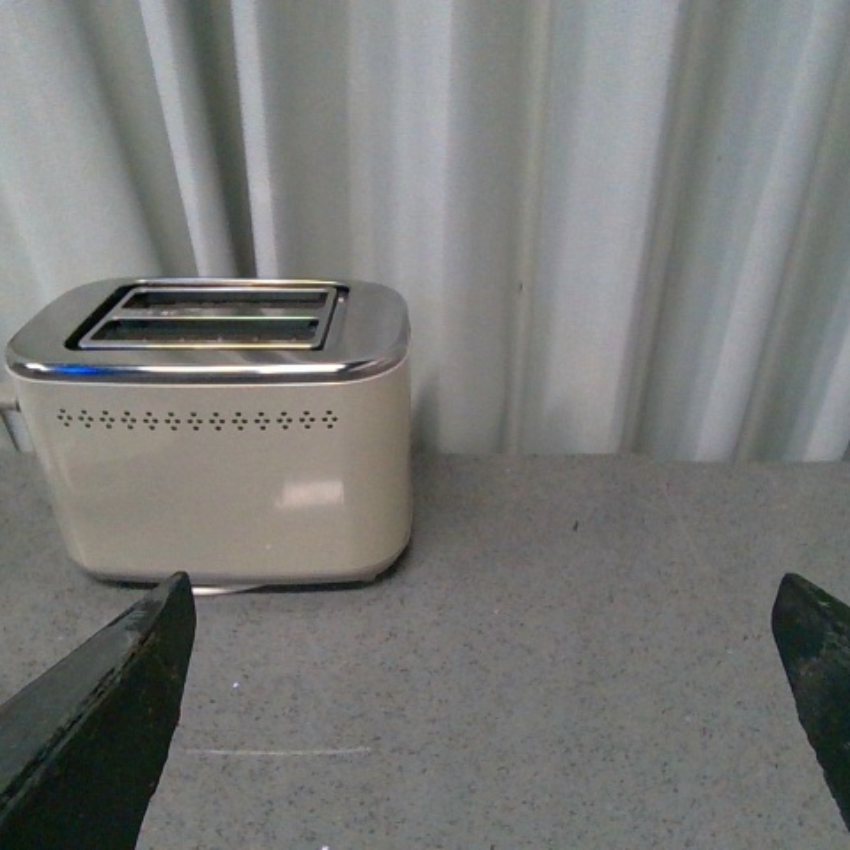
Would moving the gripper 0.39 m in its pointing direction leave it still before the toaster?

No

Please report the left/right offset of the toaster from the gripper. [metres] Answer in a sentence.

Seen from the wrist camera, the toaster is offset from the fingertips by 0.123 m to the left.

